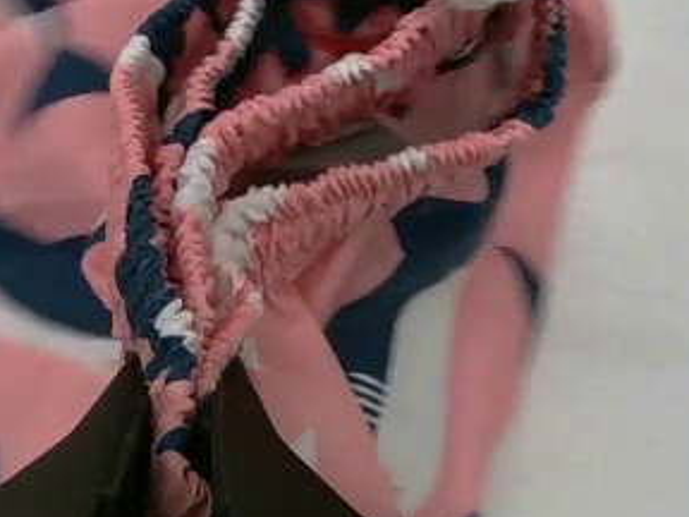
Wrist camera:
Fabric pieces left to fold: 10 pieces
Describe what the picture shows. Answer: Dark gripper jaws pinch the ruched edge of a pink, navy and white patterned fabric item lying over a pale surface.
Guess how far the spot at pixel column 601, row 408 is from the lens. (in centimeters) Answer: Estimated at 34.2 cm.
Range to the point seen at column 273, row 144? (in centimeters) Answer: 15.2 cm, roughly.
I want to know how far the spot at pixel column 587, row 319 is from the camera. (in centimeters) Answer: Its depth is about 34.3 cm.
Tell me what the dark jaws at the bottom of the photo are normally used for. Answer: gripping and holding objects
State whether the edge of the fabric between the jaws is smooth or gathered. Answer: gathered
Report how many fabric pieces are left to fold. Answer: There are 10 pieces left to fold.
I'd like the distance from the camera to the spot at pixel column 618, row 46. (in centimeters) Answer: That's 34.8 cm.
